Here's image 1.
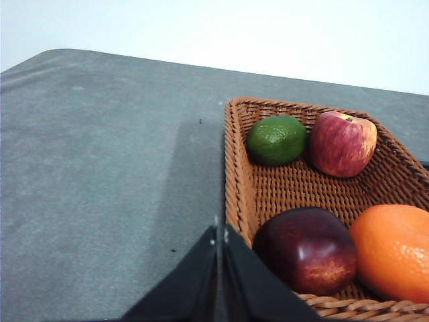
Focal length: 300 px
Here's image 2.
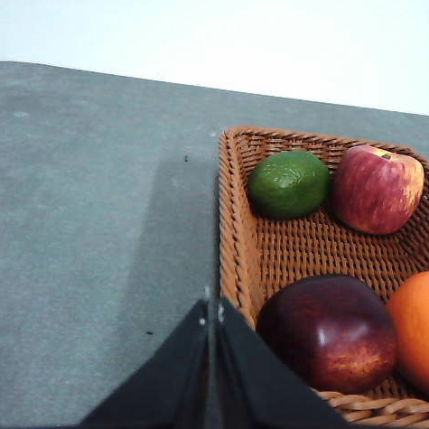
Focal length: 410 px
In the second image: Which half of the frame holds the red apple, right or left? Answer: Right
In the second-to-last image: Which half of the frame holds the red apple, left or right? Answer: Right
